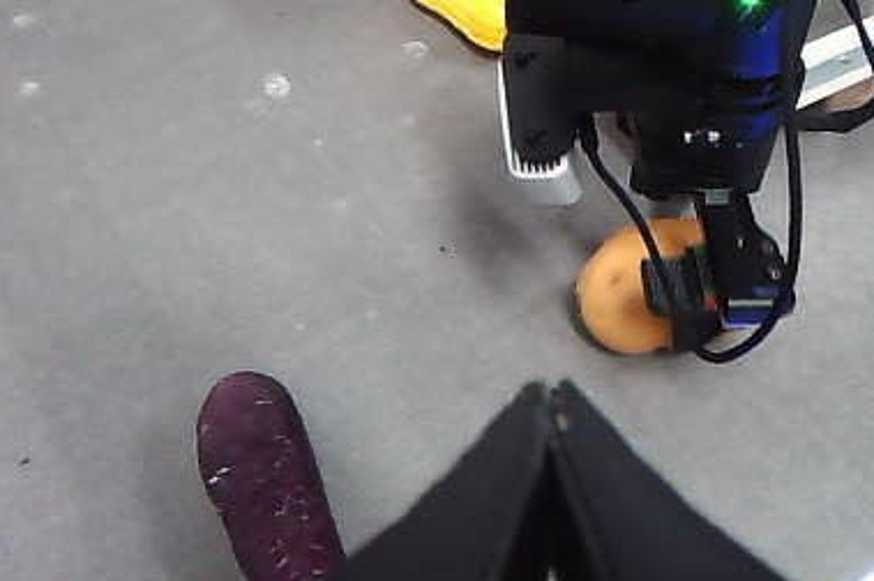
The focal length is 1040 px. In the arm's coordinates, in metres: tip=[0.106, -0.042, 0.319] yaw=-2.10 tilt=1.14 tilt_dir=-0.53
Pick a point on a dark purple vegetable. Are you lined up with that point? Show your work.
Dark purple vegetable: at (264, 485)
Going straight down, the gripper lands: below the image
Error right in the image ≈ -0.115 m
Error up in the image ≈ 0.153 m
Image right, in the arm's axes = (cos(yaw), sin(yaw)) = (cos(-2.10), sin(-2.10)) = (-0.505, -0.863)
Image up, in the arm's axes = (-sin(yaw), cos(yaw)) = (0.863, -0.505)
Move = error right × image right + error up × image up = -0.115 × (-0.505, -0.863) + 0.153 × (0.863, -0.505) = (0.190, 0.022) m
New position = tip + move = (0.106, -0.042) + (0.190, 0.022) = (0.296, -0.020) m
Length of the move = √(0.190² + 0.022²) = 0.191 m
Lined up (within 0.02 m)? 0.191 ≥ 0.02, so no
